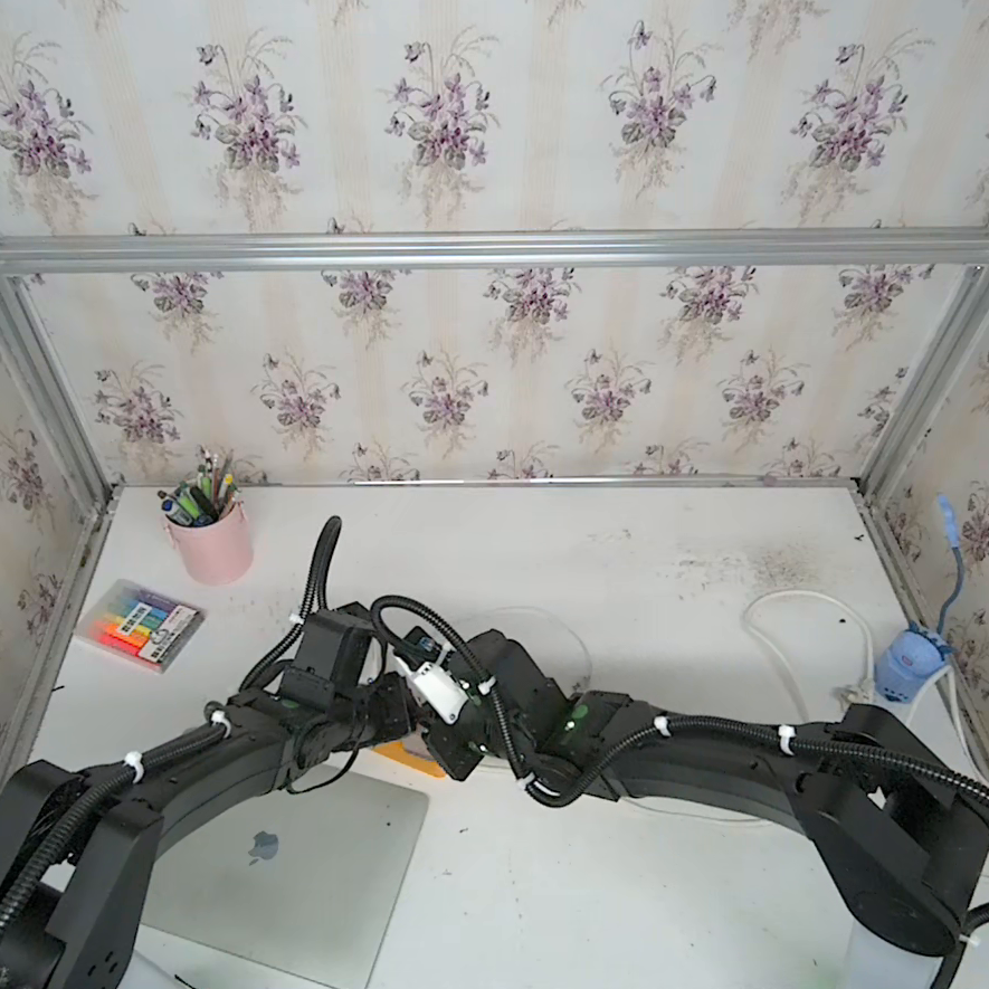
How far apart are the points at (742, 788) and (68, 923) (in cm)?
40.9
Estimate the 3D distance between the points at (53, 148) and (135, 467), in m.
0.45
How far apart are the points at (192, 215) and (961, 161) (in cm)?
88.0
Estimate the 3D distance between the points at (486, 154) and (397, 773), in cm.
70.8
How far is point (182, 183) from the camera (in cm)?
91.9
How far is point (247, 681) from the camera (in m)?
0.72
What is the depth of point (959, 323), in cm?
103.6
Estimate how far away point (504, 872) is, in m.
0.86
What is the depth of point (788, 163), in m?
0.93
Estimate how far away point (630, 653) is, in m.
1.01
